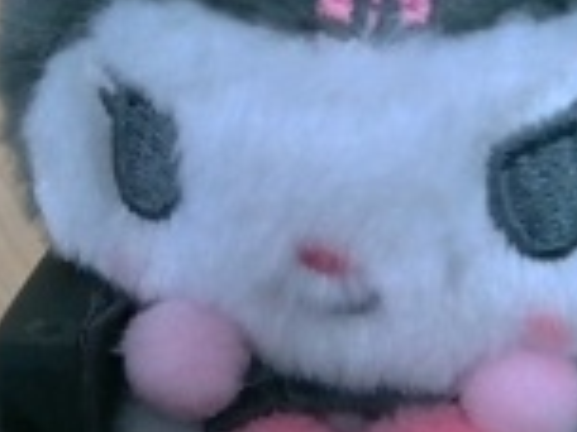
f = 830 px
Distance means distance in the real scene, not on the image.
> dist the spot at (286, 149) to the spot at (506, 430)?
3 centimetres
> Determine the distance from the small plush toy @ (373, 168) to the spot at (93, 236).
3 centimetres
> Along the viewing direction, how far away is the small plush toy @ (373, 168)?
7 centimetres
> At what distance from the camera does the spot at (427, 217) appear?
7 centimetres
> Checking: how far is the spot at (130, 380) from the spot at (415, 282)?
3 centimetres
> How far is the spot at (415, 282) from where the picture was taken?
7 centimetres
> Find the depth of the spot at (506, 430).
7 centimetres
